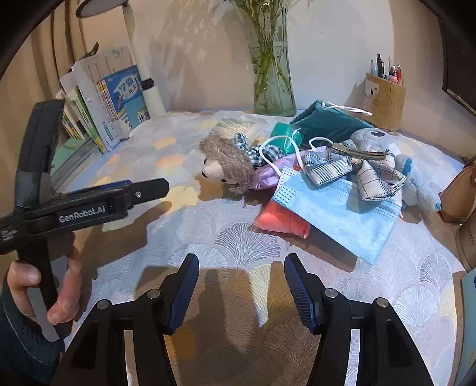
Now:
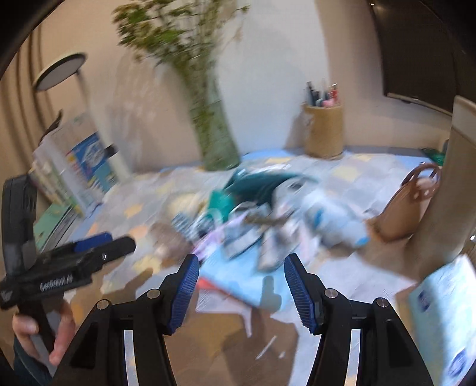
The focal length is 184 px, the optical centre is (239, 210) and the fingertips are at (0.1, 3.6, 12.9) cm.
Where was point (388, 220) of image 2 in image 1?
[450, 198]
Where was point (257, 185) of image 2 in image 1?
[333, 125]
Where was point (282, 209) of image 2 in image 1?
[370, 149]
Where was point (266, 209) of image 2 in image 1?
[353, 144]
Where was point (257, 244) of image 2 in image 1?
[346, 177]
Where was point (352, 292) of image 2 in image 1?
[423, 260]
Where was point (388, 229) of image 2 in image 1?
[448, 208]
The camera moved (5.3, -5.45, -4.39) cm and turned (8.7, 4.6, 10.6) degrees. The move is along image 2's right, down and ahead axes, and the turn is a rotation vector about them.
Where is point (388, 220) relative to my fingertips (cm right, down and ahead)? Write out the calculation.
Same point in image 1: (450, 198)
Lens distortion: too large to triangulate
Depth by eye ≈ 16.6 cm
Right of the camera ≈ 17.8 cm
Down from the camera ≈ 1.2 cm
Offset = (right, down, depth) − fingertips = (17.8, 1.2, 16.6) − (0.1, 3.6, 12.9) = (17.7, -2.4, 3.7) cm
Between the fingers? no
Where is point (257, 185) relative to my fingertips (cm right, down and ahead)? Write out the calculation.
Same point in image 1: (333, 125)
Lens distortion: too large to triangulate
Depth by eye ≈ 24.6 cm
Right of the camera = (x − centre x) × depth ÷ focal length = (257 − 239) × 24.6 ÷ 184 = 2.4 cm
Down from the camera = (y − centre y) × depth ÷ focal length = (185 − 210) × 24.6 ÷ 184 = -3.3 cm
Offset = (right, down, depth) − fingertips = (2.4, -3.3, 24.6) − (0.1, 3.6, 12.9) = (2.3, -6.9, 11.7) cm
Between the fingers? no
